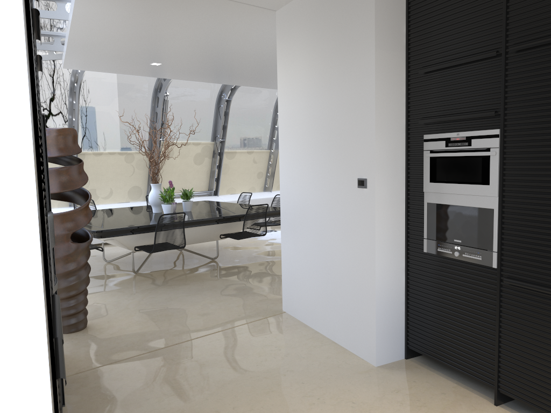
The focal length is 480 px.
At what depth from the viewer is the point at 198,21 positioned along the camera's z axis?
4780 millimetres

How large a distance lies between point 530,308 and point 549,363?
30 cm

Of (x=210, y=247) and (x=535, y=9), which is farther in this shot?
(x=210, y=247)

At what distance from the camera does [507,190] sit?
8.94 ft

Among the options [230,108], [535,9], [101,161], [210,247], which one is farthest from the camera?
[230,108]

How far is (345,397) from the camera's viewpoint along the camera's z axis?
9.92ft

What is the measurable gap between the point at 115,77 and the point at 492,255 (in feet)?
24.6

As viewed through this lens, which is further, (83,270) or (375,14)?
(83,270)

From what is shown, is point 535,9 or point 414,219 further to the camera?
point 414,219

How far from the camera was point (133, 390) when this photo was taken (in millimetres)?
3176

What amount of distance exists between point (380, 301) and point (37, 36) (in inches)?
105

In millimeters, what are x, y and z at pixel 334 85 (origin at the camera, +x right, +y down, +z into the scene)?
(460, -939, 3693)

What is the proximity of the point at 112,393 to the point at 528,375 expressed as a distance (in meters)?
2.55

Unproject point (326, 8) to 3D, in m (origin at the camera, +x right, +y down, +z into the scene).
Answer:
(0.40, -1.55, 3.73)

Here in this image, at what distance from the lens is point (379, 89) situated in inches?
129

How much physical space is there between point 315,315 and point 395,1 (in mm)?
2584

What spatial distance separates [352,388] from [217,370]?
3.22 ft

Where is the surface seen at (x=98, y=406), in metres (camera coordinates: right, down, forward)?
(-1.11, 1.25, 2.98)

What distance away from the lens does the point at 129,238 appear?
236 inches

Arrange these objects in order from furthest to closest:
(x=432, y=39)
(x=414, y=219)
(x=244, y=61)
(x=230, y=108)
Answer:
(x=230, y=108), (x=244, y=61), (x=414, y=219), (x=432, y=39)

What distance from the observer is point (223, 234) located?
6807 mm

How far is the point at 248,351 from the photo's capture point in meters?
3.77

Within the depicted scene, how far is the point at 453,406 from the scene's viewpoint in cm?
288
